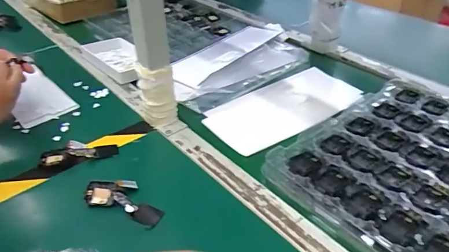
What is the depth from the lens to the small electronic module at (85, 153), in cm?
58.2
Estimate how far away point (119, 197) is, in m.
0.49
